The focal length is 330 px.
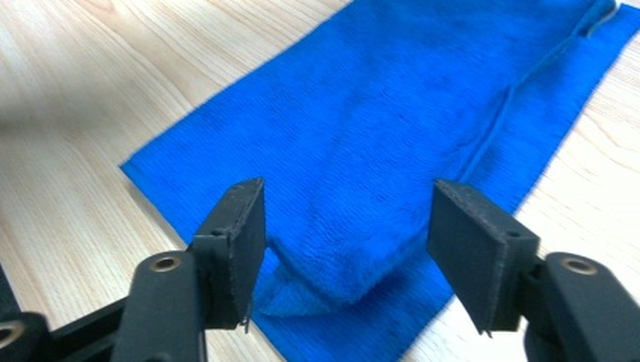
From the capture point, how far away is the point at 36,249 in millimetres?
153

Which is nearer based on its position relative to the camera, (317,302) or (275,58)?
(317,302)

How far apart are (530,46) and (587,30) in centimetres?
3.8

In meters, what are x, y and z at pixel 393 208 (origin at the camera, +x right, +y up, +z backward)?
(0.034, -0.013, -0.151)

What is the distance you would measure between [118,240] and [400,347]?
0.438 ft

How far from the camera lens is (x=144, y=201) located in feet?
0.54

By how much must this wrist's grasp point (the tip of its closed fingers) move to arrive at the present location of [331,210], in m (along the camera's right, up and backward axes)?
(-0.003, -0.007, -0.040)

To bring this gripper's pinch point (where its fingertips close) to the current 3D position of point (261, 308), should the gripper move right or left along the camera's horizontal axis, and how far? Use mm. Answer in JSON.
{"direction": "left", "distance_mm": 32}

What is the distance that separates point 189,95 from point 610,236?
0.23 metres

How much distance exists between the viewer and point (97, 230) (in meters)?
0.16

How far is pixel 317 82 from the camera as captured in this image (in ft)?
0.63

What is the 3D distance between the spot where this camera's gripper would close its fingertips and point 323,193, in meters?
0.04

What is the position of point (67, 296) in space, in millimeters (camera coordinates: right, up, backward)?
(-110, -50, -142)

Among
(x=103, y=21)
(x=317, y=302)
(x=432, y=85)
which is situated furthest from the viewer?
(x=103, y=21)

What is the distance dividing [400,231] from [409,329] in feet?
0.13

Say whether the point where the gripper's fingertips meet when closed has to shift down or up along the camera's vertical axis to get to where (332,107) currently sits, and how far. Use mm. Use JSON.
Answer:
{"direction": "up", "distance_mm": 47}

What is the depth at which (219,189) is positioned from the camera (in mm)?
160

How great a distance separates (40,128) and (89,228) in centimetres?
8.3

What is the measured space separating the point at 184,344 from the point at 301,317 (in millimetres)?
92

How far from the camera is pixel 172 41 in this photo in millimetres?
226

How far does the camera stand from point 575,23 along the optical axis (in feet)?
0.68

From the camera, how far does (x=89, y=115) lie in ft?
0.64

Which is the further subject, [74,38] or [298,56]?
[74,38]

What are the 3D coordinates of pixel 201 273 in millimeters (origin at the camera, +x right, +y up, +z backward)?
(-24, -19, -67)

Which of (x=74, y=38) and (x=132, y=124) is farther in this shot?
(x=74, y=38)

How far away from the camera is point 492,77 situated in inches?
7.35

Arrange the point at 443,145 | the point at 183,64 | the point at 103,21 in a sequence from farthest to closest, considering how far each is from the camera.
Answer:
the point at 103,21 > the point at 183,64 > the point at 443,145
